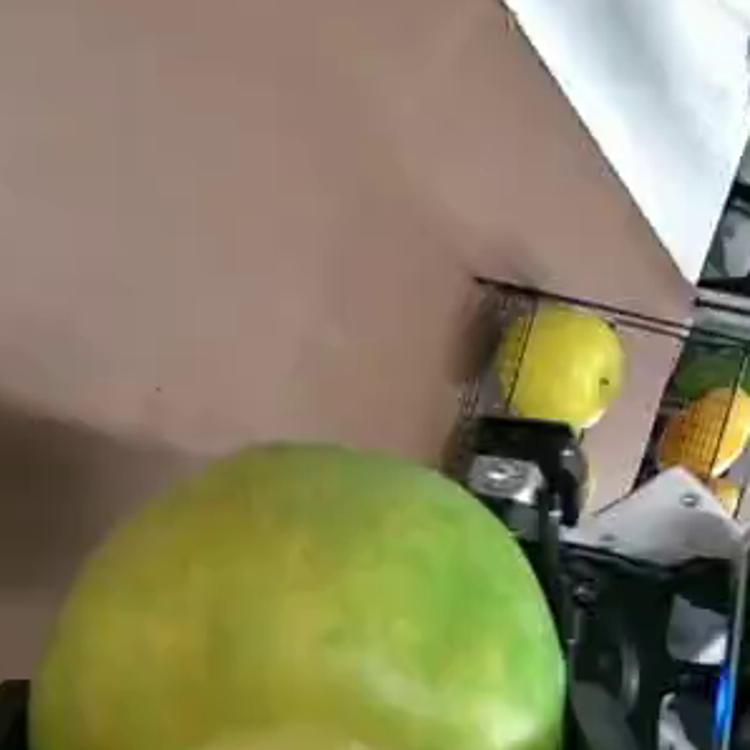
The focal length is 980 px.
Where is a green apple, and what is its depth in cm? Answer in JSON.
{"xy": [298, 710], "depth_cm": 11.6}
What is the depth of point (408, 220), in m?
0.748
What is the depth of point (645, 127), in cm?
106.1
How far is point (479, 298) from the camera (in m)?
0.865
